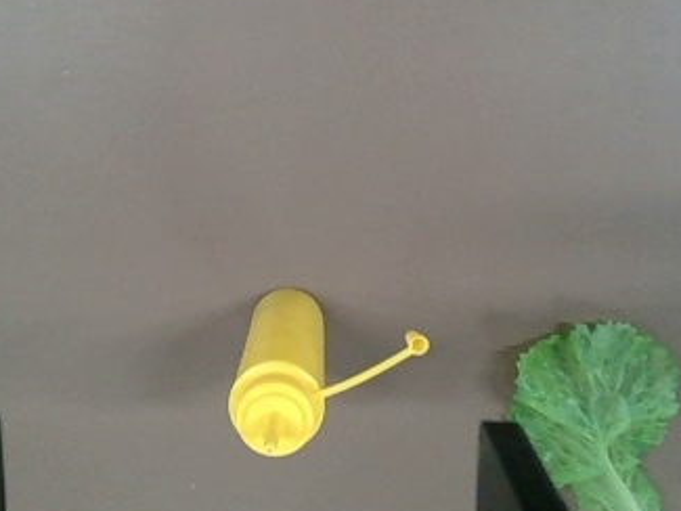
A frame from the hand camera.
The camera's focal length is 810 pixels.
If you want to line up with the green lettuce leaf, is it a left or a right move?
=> right
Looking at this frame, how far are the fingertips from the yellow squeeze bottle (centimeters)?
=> 23.4
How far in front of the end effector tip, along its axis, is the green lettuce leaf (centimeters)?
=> 34.0
